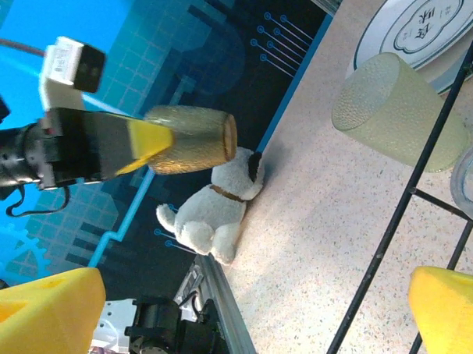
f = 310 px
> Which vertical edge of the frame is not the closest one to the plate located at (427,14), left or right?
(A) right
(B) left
(B) left
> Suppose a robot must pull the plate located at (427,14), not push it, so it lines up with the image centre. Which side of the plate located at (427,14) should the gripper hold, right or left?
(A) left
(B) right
(A) left
